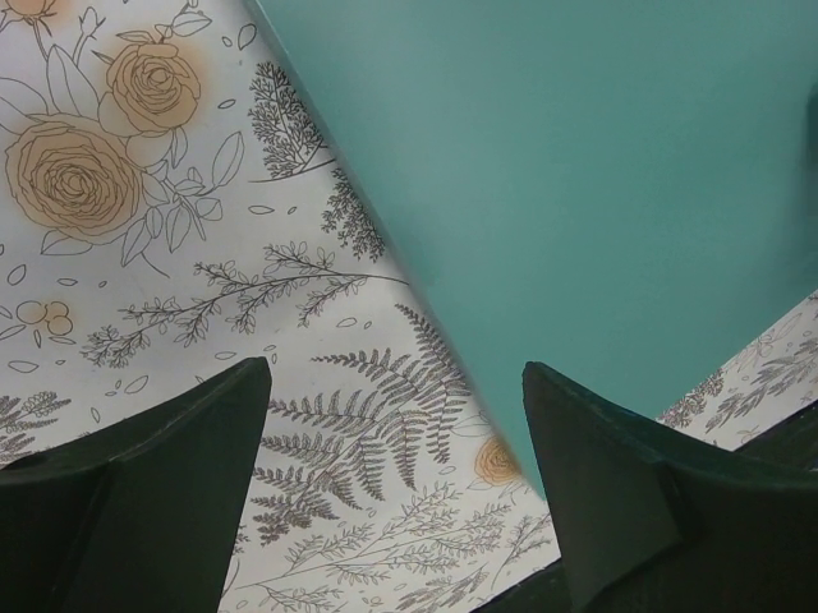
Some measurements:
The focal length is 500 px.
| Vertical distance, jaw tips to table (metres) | 0.07 |
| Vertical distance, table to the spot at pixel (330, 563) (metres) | 0.00 |
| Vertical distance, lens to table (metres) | 0.19 |
